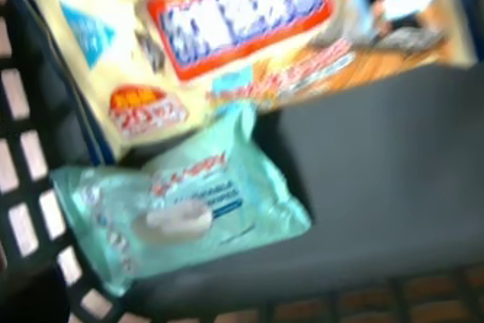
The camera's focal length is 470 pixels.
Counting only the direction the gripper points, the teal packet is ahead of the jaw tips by 13.6 centimetres.
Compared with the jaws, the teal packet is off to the left.
